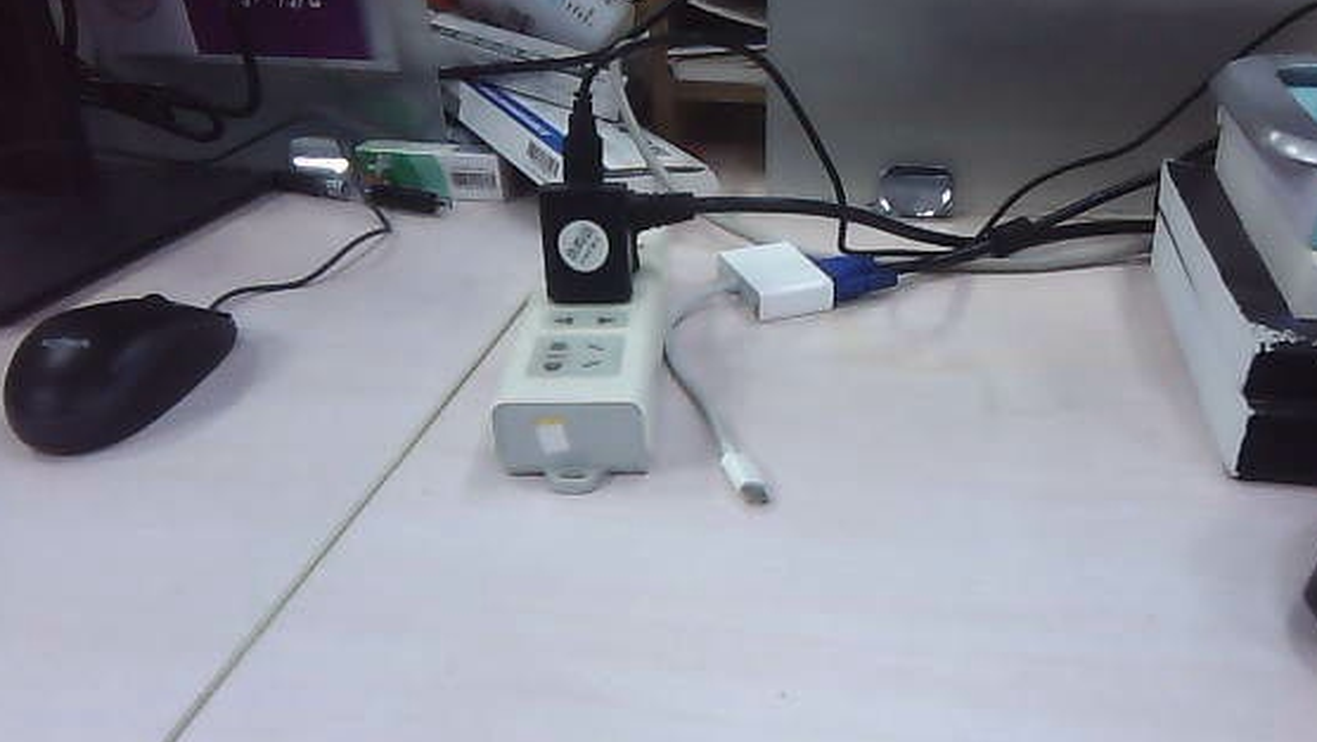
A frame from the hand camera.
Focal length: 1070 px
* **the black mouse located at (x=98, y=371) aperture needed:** 3 cm.
